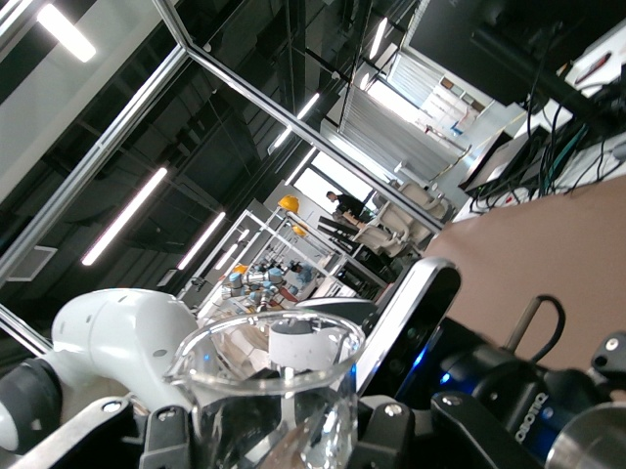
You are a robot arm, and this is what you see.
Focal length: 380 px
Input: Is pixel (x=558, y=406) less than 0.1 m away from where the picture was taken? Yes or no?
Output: No
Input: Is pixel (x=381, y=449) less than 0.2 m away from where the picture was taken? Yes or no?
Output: Yes
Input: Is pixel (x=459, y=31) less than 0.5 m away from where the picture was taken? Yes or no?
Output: No
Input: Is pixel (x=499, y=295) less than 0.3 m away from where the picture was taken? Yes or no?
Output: No
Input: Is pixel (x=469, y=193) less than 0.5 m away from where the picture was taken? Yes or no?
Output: No
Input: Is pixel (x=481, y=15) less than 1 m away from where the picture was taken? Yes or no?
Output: Yes
